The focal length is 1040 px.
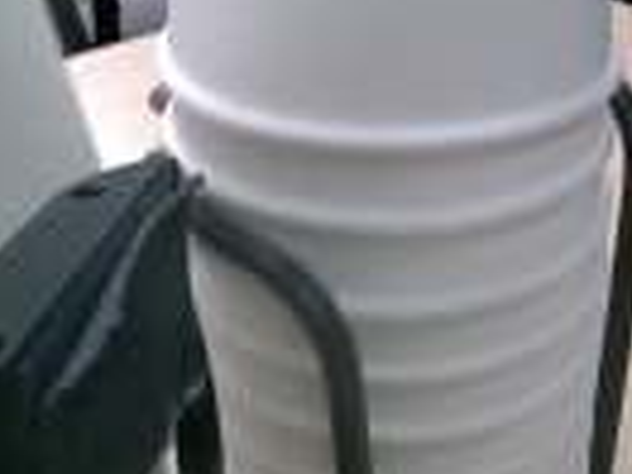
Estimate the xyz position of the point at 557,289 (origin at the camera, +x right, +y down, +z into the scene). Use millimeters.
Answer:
(45, 10, 192)

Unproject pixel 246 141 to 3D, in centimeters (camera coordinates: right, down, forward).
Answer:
(-1.1, -1.6, 17.7)

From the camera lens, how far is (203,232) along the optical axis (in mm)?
181

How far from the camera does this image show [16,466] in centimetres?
7.2

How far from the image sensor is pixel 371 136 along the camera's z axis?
6.58 inches

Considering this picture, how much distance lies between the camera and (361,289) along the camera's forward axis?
0.18 meters

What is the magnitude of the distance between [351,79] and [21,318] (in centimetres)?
9.8

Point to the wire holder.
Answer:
[337,375]

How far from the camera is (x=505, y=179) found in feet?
0.57

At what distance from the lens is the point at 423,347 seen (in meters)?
0.19

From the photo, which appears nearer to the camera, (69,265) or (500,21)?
(69,265)

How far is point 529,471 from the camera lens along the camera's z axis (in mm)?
209

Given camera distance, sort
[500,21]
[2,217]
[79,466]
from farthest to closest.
[500,21]
[2,217]
[79,466]

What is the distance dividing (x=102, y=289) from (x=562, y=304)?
5.02 inches

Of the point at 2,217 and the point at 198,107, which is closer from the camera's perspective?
the point at 2,217

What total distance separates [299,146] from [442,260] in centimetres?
3.2

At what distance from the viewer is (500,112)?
6.67 inches

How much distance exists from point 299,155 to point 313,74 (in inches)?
0.56
